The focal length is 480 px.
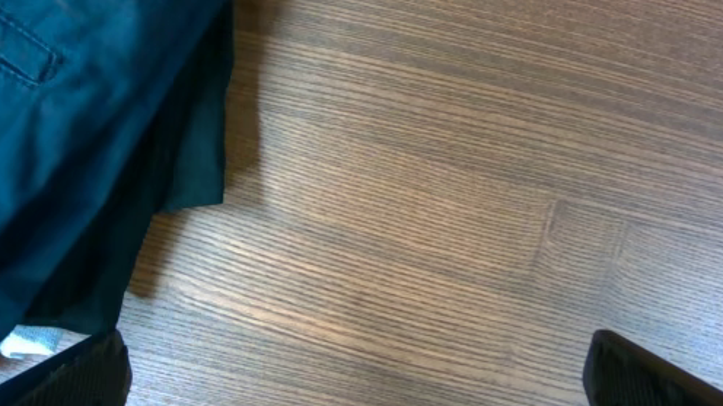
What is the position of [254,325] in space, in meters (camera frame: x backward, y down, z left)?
(-0.224, 0.057, 0.050)

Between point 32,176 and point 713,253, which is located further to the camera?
point 713,253

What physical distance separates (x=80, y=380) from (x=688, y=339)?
0.257 m

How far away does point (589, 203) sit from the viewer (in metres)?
0.227

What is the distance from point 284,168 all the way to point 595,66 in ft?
0.517

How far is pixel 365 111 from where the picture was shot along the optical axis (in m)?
0.224

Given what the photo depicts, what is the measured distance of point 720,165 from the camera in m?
0.228

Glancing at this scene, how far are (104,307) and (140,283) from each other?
28mm

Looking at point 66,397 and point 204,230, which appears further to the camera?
point 204,230

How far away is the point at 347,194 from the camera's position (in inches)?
8.84

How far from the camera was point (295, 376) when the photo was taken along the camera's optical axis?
0.225 meters

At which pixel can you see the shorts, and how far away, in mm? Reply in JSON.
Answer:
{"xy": [12, 98], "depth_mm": 146}

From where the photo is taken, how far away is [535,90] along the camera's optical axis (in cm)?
22.5

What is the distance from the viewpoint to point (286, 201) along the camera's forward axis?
22.4 cm

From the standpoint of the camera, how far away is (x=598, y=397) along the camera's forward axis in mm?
92

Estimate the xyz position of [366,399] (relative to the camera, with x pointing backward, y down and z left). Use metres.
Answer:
(-0.226, 0.093, -0.002)

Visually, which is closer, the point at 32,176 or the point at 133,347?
the point at 32,176

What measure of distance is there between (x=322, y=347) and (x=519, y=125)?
14.1 centimetres
